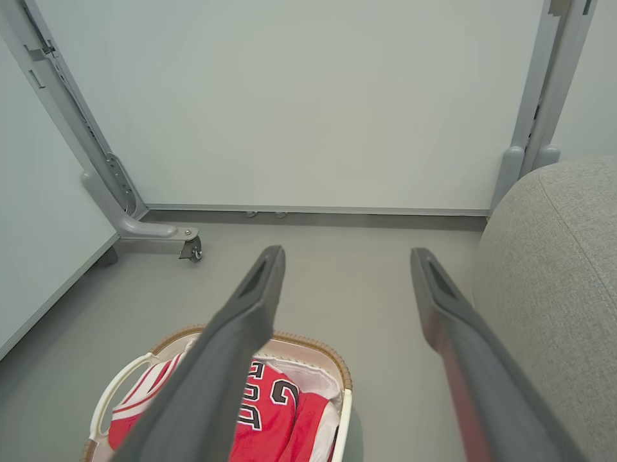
<question>What's the z-distance of the basket at pixel (x=310, y=345) from the camera in cm?</question>
<answer>44 centimeters.</answer>
<question>Tell me if pixel (x=482, y=376) is beyond 3 centimeters from the camera.</question>
<answer>Yes.</answer>
<question>Tell me the distance from the camera to pixel (x=532, y=226). I need it in cm.</question>
<answer>32 centimeters.</answer>
<question>Pixel (x=21, y=325) from the basket at pixel (x=310, y=345), distance in cm?</question>
<answer>58 centimeters.</answer>
